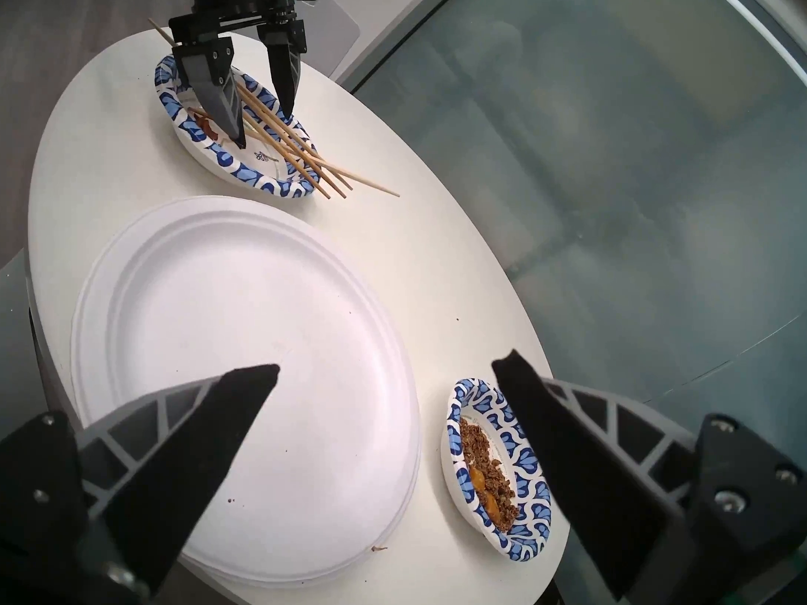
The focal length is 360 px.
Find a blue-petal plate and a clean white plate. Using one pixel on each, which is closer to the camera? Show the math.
Blue-petal plate: at (478, 402), depth ≈ 39.9 cm
Clean white plate: at (208, 287), depth ≈ 23.7 cm
Comparison: 23.7 < 39.9
Closer: clean white plate
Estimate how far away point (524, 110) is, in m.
0.978
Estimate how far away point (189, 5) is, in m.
2.017
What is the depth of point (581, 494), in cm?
7.1
